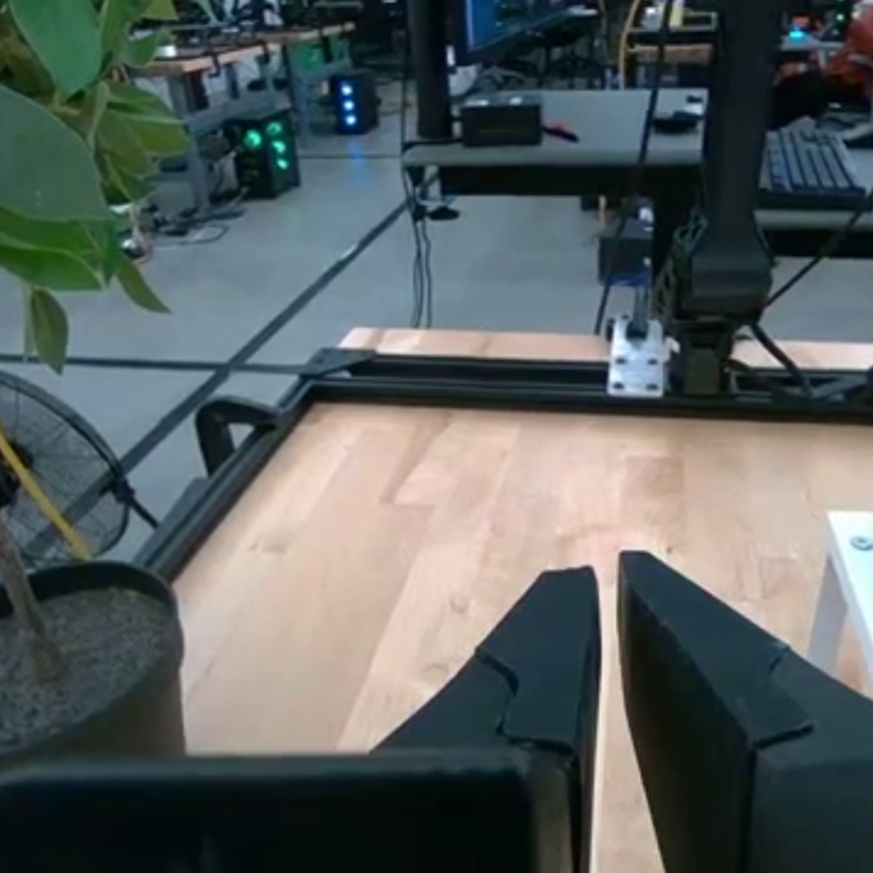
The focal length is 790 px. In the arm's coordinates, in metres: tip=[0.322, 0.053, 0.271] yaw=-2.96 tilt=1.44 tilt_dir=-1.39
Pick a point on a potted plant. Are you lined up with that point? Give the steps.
Potted plant: at (40, 666)
Where the gripper would land if it went straight down: below the image
Gap right in the image: about -0.237 m
Gap up in the image: about 0.182 m
Image right, in the arm's axes = (cos(yaw), sin(yaw)) = (cos(-2.96), sin(-2.96)) = (-0.984, -0.181)
Image up, in the arm's axes = (-sin(yaw), cos(yaw)) = (0.181, -0.984)
Move = gap right * image right + gap up * image up = -0.237 * (-0.984, -0.181) + 0.182 * (0.181, -0.984) = (0.266, -0.136) m
New position = tip + move = (0.322, 0.053) + (0.266, -0.136) = (0.588, -0.083) m
Distance to move = sqrt(0.266^2 + (-0.136)^2) = 0.299 m
Lined up (within 0.02 m)? 0.299 >= 0.02, so no
